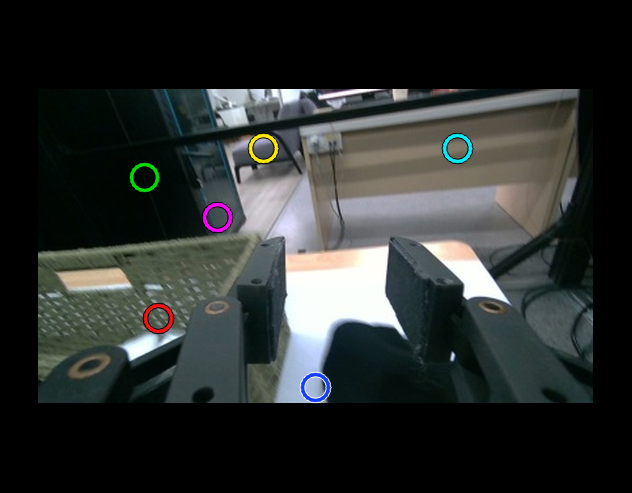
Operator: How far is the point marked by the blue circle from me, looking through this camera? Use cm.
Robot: Approx. 24 cm.
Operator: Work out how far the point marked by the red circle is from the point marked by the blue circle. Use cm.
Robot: Approx. 19 cm.
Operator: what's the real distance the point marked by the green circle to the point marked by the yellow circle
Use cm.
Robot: Approx. 201 cm.
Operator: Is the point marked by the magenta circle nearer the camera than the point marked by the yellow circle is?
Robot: Yes.
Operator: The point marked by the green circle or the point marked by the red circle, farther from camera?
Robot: The point marked by the green circle.
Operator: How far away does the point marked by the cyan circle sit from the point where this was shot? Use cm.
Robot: Approx. 132 cm.
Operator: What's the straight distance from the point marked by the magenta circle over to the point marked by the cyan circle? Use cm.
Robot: Approx. 135 cm.
